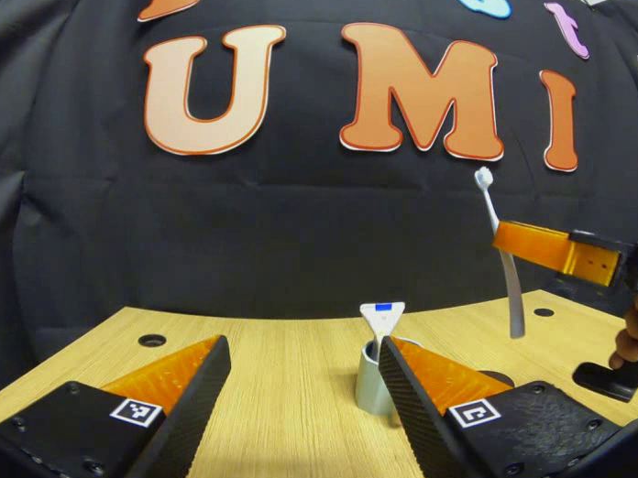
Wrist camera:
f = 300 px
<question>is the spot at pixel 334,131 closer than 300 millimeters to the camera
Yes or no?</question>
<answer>no</answer>
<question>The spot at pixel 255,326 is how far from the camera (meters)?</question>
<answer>approx. 0.600 meters</answer>
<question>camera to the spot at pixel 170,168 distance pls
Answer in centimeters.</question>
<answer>approx. 53.9 centimeters</answer>
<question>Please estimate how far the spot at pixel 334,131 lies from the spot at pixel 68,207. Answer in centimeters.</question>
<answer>approx. 60.9 centimeters</answer>
